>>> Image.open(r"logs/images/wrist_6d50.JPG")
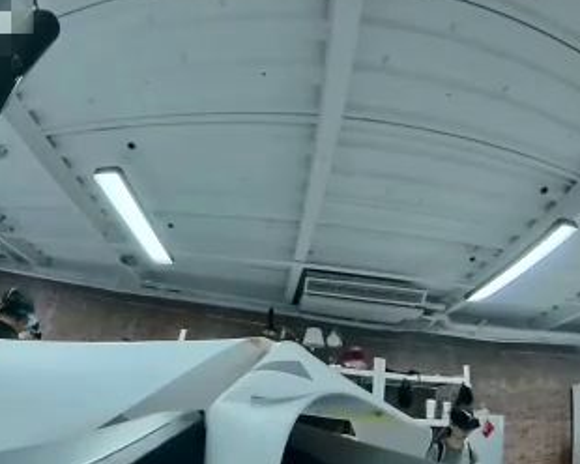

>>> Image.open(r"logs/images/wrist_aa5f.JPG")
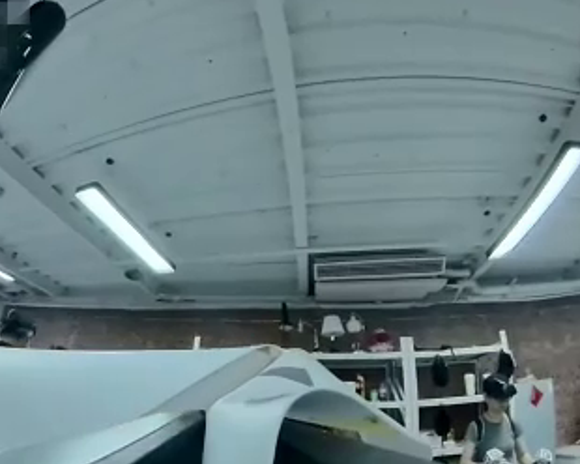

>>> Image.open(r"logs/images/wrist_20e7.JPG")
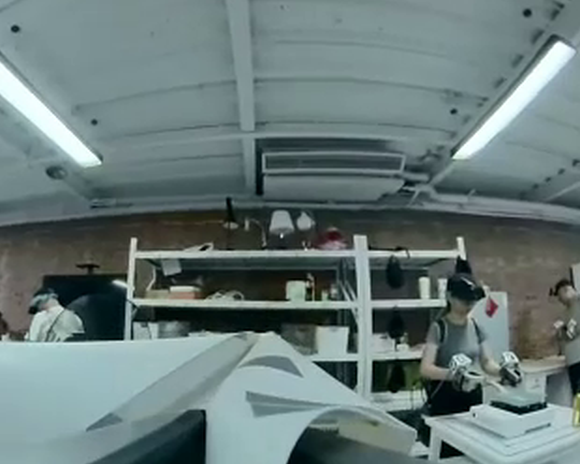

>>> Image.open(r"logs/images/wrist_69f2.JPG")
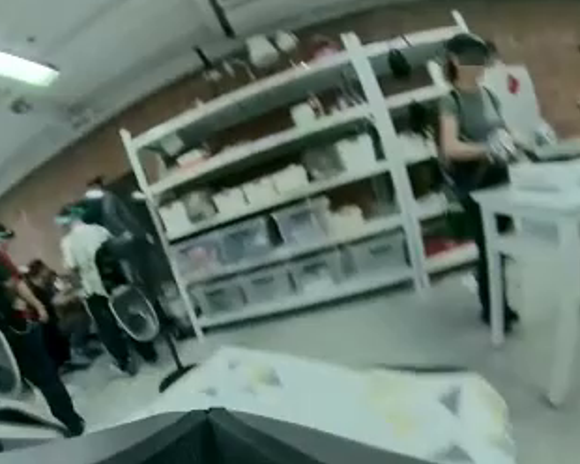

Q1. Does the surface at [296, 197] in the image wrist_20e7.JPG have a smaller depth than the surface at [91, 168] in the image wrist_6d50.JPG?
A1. no

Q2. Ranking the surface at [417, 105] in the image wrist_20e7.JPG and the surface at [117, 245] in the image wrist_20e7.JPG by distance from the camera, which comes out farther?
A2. surface at [117, 245] in the image wrist_20e7.JPG

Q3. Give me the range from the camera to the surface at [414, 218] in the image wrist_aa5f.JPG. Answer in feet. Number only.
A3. 8.4

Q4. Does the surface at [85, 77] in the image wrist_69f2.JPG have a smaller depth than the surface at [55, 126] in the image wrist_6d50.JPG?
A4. no

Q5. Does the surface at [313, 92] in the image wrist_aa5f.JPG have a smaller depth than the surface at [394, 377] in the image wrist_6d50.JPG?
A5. yes

